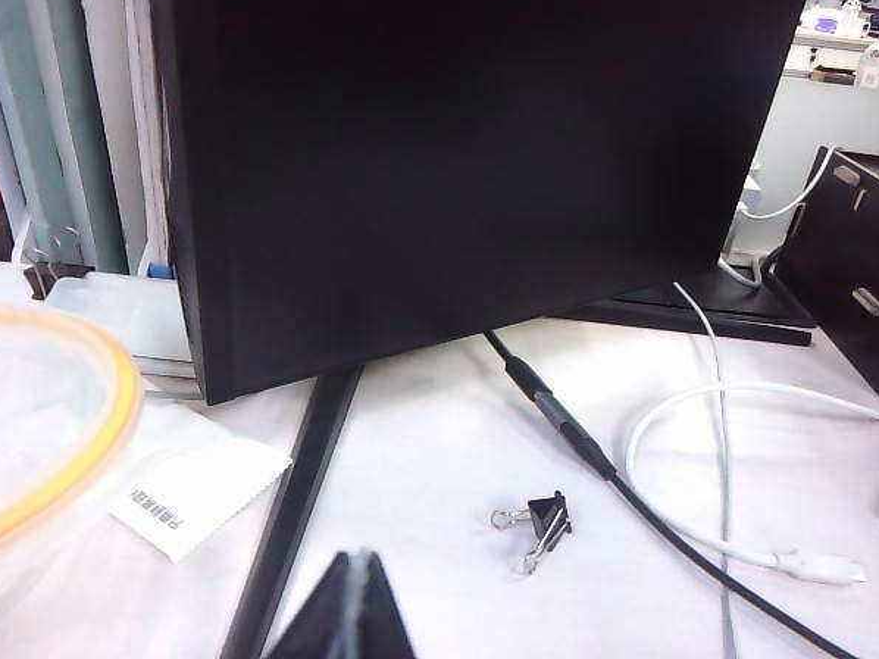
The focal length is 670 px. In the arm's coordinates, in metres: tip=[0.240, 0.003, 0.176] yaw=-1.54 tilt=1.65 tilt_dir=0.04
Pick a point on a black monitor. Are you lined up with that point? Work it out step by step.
Black monitor: pixel (472, 146)
Where the gripper would land, going straight down: below the picture
Gap right in the picture ≈ 0.028 m
Gap up in the picture ≈ 0.243 m
Picture right, in the arm's axes = (cos(yaw), sin(yaw)) = (cos(-1.54), sin(-1.54)) = (0.031, -1.000)
Picture up, in the arm's axes = (-sin(yaw), cos(yaw)) = (1.000, 0.031)
Move = gap right · picture right + gap up · picture up = 0.028 · (0.031, -1.000) + 0.243 · (1.000, 0.031) = (0.244, -0.020) m
Target = tip + move = (0.240, 0.003) + (0.244, -0.020) = (0.484, -0.017) m
Length of the move = √(0.244² + (-0.020)²) = 0.245 m
Lined up (within 0.02 m)? 0.245 ≥ 0.02, so no
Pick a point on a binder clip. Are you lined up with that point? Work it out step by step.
Binder clip: pixel (534, 518)
Where the gripper would land, going straight down: below the picture
Gap right in the picture ≈ 0.071 m
Gap up in the picture ≈ 0.166 m
Picture right, in the arm's axes = (cos(yaw), sin(yaw)) = (cos(-1.54), sin(-1.54)) = (0.031, -1.000)
Picture up, in the arm's axes = (-sin(yaw), cos(yaw)) = (1.000, 0.031)
Move = gap right · picture right + gap up · picture up = 0.071 · (0.031, -1.000) + 0.166 · (1.000, 0.031) = (0.168, -0.066) m
Target = tip + move = (0.240, 0.003) + (0.168, -0.066) = (0.408, -0.063) m
Length of the move = √(0.168² + (-0.066)²) = 0.180 m
Lined up (within 0.02 m)? 0.180 ≥ 0.02, so no
